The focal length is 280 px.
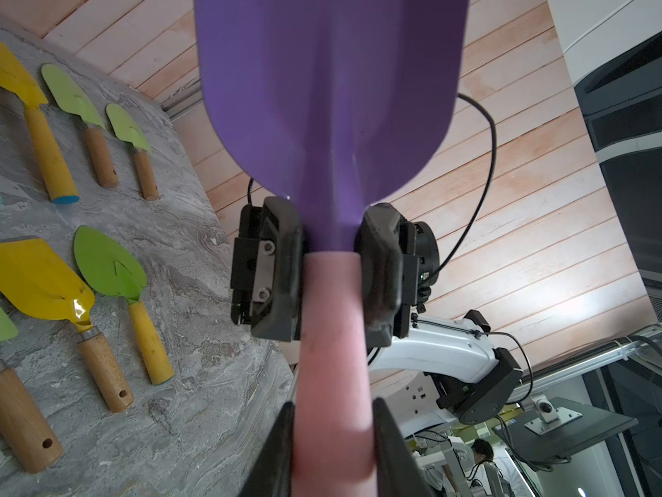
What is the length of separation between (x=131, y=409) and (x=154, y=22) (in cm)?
57.5

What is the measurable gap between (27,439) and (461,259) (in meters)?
0.77

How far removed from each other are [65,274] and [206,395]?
0.24 m

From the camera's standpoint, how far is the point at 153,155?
21.98 inches

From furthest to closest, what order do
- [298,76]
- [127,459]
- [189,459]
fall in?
[189,459]
[127,459]
[298,76]

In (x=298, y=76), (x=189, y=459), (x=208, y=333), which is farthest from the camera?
(x=208, y=333)

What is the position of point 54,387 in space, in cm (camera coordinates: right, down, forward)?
(-25.8, 12.2, 26.3)

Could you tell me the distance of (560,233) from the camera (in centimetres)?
67.5

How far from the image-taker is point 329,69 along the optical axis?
0.10m

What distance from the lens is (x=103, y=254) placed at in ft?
1.15

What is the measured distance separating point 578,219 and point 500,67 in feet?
1.28

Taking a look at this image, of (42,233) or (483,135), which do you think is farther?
(483,135)

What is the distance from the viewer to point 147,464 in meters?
0.31

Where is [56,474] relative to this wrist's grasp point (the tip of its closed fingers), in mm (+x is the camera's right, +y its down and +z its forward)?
(-237, 129, 145)

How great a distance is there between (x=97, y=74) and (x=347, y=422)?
2.273 feet

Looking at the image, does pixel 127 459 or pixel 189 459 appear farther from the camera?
pixel 189 459

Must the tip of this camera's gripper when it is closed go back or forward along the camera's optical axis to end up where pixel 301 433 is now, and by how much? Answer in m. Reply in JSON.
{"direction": "back", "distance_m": 0.022}

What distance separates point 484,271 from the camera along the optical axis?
2.324 ft

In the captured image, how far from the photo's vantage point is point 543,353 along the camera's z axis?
71.9cm

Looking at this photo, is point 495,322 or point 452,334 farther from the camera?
point 495,322

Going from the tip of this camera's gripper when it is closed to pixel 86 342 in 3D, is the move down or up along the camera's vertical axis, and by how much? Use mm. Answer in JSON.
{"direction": "down", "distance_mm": 37}

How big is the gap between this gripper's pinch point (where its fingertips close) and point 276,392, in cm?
59.0

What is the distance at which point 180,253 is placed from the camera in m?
0.51

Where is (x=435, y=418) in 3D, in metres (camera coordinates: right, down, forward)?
(0.157, 0.237, 0.406)

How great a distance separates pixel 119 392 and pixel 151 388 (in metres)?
0.06

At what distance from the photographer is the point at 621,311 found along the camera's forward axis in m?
0.68

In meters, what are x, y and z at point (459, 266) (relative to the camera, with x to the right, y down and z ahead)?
(0.334, 0.046, 0.714)
